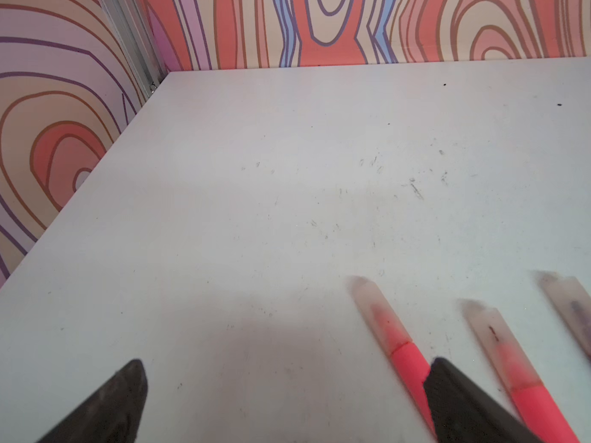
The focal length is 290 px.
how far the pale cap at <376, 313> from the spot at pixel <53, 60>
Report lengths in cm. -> about 39.5 cm
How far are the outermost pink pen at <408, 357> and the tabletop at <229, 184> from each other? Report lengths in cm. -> about 18.4 cm
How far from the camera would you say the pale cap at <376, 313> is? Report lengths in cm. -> about 16.7 cm
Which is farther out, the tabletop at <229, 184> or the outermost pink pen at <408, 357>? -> the tabletop
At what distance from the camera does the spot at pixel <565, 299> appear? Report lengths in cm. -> about 16.5 cm
